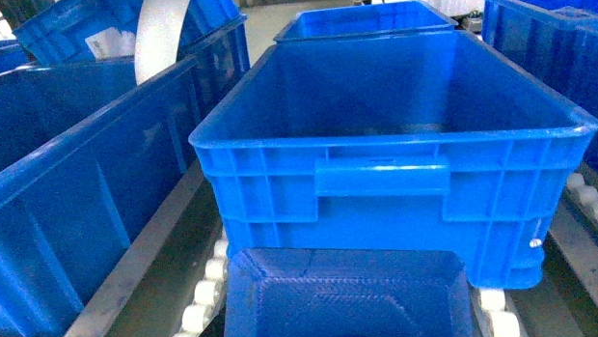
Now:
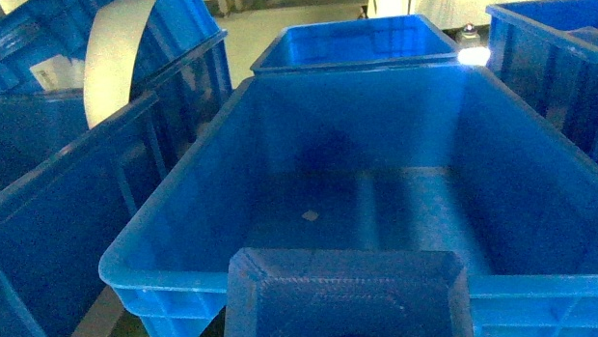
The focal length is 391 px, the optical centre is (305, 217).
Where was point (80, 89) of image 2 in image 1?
[128, 55]
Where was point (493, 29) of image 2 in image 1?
[486, 11]
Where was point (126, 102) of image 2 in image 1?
[174, 62]
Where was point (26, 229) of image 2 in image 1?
[113, 142]
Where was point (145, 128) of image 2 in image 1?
[186, 87]
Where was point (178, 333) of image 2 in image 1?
[242, 194]
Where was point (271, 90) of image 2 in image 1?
[292, 55]
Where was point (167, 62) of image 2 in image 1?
[200, 35]
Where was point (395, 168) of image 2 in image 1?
[397, 125]
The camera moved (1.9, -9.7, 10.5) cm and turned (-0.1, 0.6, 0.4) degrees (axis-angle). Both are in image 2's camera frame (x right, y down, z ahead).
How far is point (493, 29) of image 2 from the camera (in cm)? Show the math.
Same point in image 1: (486, 11)
Lens distortion: small
Corrected for the turn = (486, 11) rotated by (0.1, -0.6, -0.4) degrees = (480, 10)
Shift in y = 10 - 29 = -19 px
Pixels from centre = 10 - 217 = -207 px
Depth = (focal length * move down - pixels from centre * move ahead) / shift = (391 * (-9.7) - (-207) * 10.5) / (-19) = (-3792.7 - (-2173.5)) / (-19) = -1619.2 / (-19) = 85.2 cm
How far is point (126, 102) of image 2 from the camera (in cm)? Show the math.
Same point in image 1: (174, 62)
Lens distortion: small
Corrected for the turn = (174, 62) rotated by (0.1, -0.6, -0.4) degrees = (168, 62)
Shift in x = 168 - 126 = 42 px
Pixels from centre = 168 - 305 = -137 px
Depth = (focal length * move right - pixels from centre * move ahead) / shift = (391 * 1.9 - (-137) * 10.5) / 42 = (742.9 - (-1438.5)) / 42 = 2181.4 / 42 = 51.9 cm
